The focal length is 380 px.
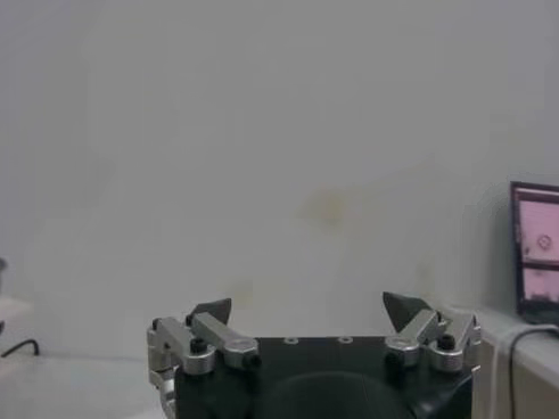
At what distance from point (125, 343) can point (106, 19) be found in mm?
603

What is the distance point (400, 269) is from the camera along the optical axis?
72.5cm

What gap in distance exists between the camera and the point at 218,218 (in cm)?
71.3

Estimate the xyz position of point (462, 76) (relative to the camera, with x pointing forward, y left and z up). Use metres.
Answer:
(0.733, -0.365, 0.263)

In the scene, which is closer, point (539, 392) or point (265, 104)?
point (539, 392)

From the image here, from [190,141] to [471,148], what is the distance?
1.806 ft

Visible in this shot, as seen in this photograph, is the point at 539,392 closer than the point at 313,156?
Yes

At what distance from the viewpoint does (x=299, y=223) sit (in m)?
0.718

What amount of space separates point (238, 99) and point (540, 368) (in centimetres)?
62.8

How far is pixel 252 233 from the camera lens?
71.4cm

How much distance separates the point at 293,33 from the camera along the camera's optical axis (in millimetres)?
717

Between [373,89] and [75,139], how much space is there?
57.6 centimetres

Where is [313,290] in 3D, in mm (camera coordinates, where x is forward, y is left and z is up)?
(718, -66, -156)

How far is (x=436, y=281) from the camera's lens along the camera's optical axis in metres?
0.729

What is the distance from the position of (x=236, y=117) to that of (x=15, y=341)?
1.920 feet

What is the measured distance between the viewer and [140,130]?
711 mm

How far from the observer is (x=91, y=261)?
0.712 metres

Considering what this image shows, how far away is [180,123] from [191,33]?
0.169 meters

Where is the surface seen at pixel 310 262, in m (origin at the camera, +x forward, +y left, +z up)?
(0.718, -0.060, -0.102)

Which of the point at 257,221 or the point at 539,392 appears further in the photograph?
the point at 257,221

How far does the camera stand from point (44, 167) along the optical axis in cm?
72.8
